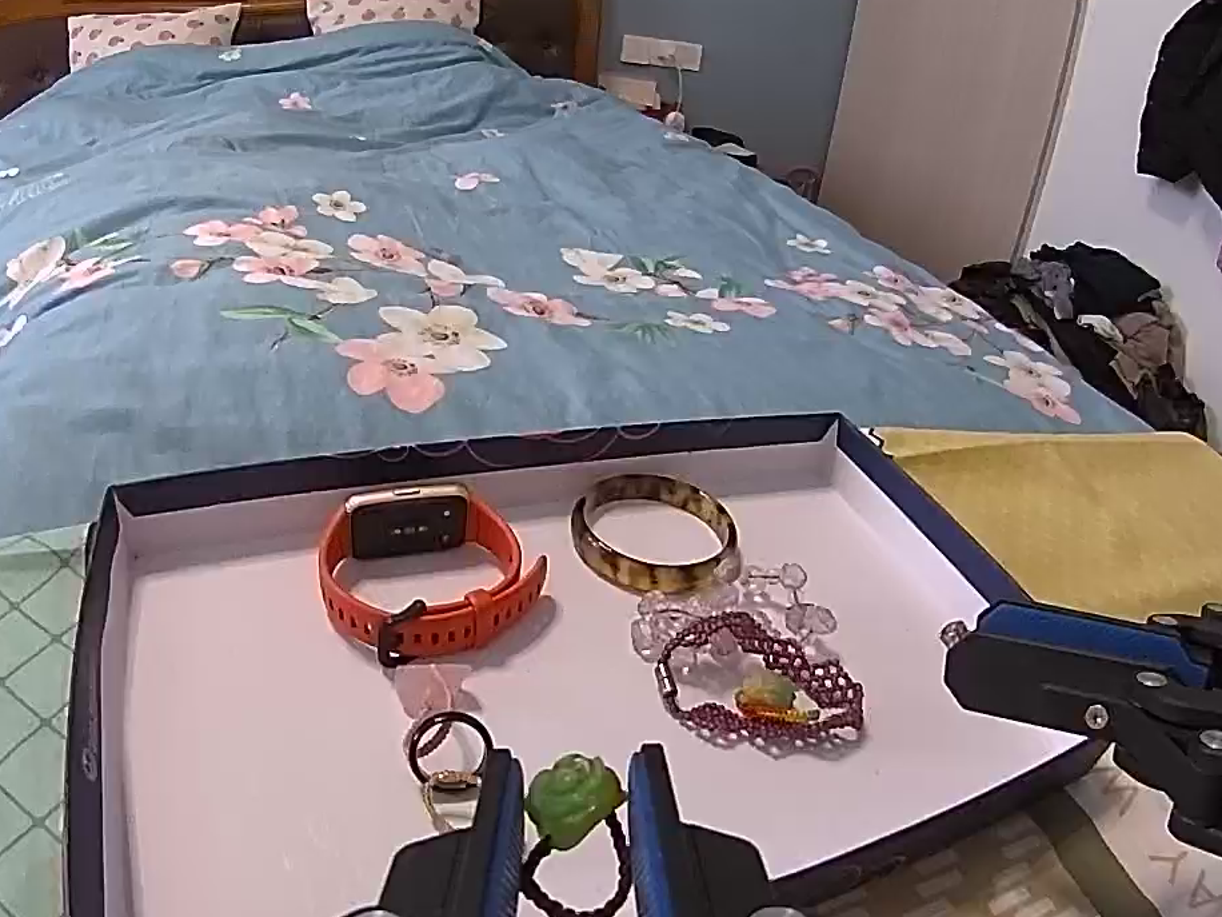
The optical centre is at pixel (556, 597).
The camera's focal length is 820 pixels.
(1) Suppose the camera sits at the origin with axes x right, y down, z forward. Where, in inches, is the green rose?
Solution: (0.0, 1.4, 5.0)
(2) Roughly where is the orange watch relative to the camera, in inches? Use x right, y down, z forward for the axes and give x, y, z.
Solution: (-2.2, -0.6, 10.7)
